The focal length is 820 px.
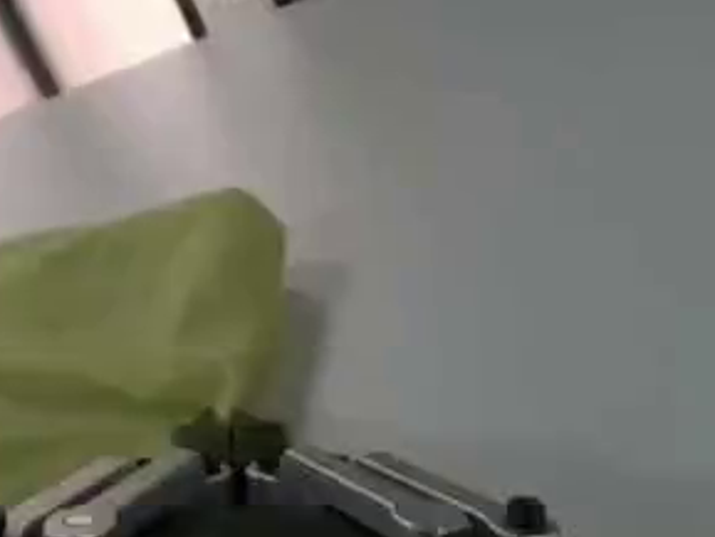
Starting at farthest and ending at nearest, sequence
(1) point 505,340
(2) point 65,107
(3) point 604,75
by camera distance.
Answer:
(2) point 65,107, (3) point 604,75, (1) point 505,340

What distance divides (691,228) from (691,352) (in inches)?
1.86

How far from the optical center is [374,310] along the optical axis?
0.250 metres

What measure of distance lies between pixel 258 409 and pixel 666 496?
107 millimetres

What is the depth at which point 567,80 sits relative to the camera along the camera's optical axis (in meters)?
0.330

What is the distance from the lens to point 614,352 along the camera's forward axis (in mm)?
206

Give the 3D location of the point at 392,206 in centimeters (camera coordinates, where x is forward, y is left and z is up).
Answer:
(29.8, -1.1, 2.2)

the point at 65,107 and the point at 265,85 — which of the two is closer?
the point at 265,85

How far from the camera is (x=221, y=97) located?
1.544 ft

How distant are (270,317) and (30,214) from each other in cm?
23.0

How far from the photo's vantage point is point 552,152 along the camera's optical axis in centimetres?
29.0

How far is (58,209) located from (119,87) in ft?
0.598

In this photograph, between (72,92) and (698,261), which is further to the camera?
(72,92)

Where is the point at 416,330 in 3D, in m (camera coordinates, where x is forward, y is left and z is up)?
(0.236, -0.015, -0.017)

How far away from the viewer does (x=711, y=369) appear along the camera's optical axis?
19.2 centimetres

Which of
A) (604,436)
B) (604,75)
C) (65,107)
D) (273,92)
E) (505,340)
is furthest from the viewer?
(65,107)

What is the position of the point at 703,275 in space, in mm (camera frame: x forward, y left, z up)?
(217, -83, -2)

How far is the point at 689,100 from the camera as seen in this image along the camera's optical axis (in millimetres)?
287

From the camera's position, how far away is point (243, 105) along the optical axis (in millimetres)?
443

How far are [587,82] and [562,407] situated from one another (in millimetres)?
164

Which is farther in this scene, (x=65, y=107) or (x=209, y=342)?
(x=65, y=107)

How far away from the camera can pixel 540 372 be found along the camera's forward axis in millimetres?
209

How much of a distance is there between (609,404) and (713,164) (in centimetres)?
9.7
